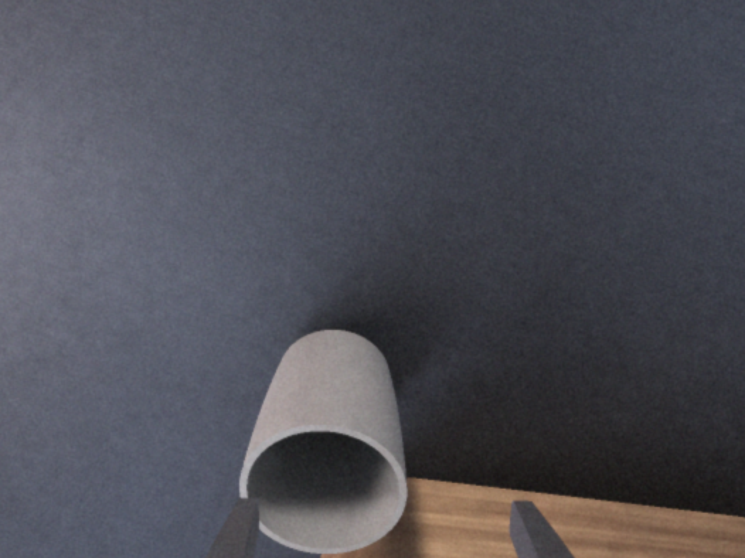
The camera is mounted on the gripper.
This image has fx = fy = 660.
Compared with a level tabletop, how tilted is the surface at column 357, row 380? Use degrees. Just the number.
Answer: 87
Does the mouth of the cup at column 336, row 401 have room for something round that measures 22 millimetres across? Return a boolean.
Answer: True
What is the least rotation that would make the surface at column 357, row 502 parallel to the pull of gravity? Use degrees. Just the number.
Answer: 2
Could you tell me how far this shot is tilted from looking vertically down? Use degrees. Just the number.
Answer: 24
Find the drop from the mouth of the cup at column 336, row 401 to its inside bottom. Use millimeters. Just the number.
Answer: 56
